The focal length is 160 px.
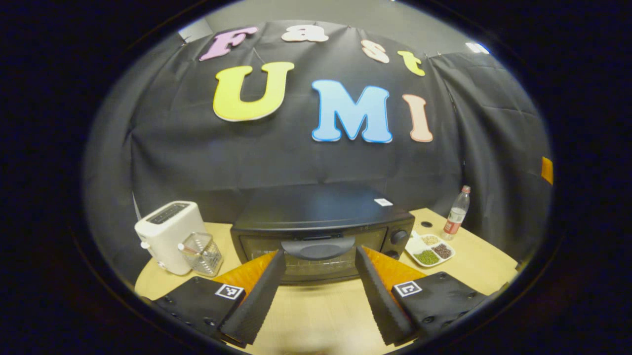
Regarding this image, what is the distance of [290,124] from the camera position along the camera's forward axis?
0.56 m

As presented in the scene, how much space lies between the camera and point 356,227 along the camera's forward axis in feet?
0.84

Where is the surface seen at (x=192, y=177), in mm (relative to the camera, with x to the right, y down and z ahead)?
(-507, -15, 500)

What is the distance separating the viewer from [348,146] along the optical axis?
617 millimetres

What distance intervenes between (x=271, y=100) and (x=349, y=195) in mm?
489

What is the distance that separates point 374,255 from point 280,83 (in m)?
0.69

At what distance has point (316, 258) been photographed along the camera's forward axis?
0.19 m

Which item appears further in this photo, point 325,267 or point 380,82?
point 380,82

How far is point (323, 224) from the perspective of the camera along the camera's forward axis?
25.9 centimetres

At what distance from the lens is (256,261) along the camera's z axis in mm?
115

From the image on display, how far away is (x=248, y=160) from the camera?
550 mm

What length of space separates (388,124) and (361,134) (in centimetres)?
16.3

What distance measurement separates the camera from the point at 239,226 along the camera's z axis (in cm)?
23.9

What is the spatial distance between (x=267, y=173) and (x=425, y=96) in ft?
3.38

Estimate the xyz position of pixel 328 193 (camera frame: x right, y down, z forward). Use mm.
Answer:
(32, 38, 436)

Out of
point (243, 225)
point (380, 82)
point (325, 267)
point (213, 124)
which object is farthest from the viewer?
point (380, 82)

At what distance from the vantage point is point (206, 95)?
44.8 cm

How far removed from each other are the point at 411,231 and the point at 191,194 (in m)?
0.77

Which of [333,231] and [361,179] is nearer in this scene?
[333,231]

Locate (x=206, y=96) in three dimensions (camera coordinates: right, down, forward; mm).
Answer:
(-464, -402, 449)

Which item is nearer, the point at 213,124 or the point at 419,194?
the point at 213,124

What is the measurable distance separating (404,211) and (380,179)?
389 millimetres

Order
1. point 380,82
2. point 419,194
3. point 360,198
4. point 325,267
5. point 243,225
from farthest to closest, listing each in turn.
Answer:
point 419,194 > point 380,82 > point 360,198 > point 325,267 > point 243,225
